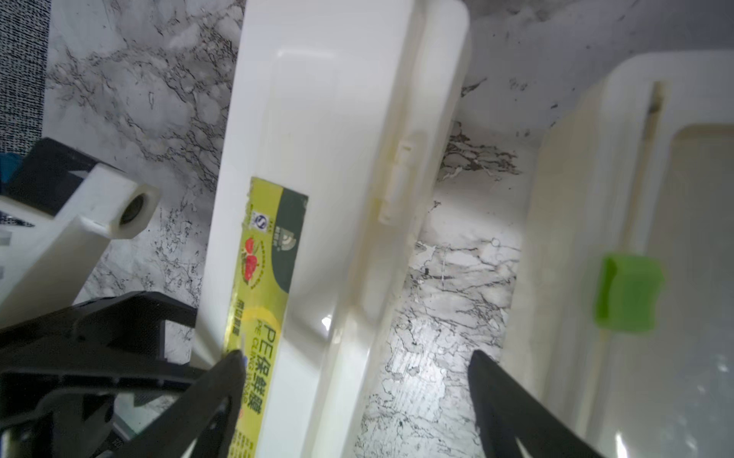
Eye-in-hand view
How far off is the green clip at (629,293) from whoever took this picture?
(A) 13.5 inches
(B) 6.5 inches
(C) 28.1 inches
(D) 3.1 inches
(D) 3.1 inches
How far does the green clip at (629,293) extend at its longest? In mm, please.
22 millimeters
